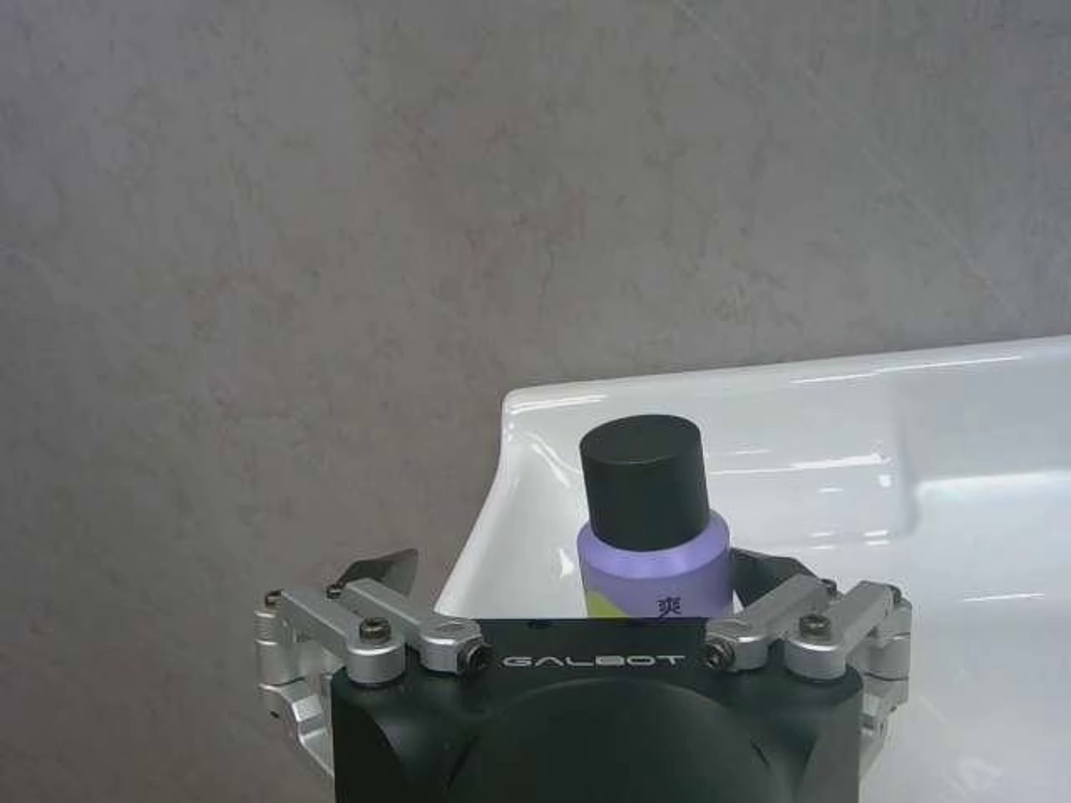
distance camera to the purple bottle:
17.4 centimetres
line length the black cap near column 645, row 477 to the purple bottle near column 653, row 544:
1.9 centimetres
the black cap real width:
3.2 centimetres
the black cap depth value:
17.1 centimetres
